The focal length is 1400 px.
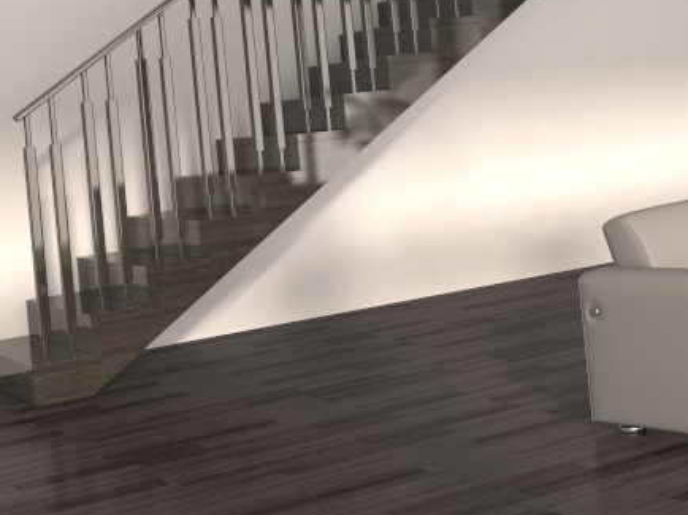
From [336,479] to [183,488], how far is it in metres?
0.51

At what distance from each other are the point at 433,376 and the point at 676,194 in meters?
3.90

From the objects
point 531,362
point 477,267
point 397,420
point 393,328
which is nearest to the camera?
point 397,420

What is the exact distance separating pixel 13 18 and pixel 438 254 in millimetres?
2852

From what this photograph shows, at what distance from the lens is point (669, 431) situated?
4.69m

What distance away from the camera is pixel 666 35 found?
928 centimetres

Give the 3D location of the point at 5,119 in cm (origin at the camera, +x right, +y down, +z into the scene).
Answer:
(-171, -70, 723)

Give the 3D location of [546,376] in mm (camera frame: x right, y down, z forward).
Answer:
(825, 481, 5793)

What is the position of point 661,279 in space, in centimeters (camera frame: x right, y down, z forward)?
(102, 7, 449)

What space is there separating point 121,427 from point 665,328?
2320mm

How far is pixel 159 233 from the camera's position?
6.60 metres

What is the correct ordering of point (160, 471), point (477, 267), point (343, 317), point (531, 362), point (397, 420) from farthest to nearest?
1. point (477, 267)
2. point (343, 317)
3. point (531, 362)
4. point (397, 420)
5. point (160, 471)

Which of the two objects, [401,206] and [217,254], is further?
[401,206]

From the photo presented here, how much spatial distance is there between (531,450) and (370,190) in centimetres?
376

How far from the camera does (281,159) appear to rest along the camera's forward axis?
688 centimetres

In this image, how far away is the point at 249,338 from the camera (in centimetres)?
763

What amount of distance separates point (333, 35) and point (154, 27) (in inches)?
42.8

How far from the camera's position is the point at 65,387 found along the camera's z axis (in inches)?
253

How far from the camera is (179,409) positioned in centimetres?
597

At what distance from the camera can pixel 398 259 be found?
8361 mm

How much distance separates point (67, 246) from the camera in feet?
21.0

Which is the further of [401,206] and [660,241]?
[401,206]

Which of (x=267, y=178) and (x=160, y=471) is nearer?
(x=160, y=471)
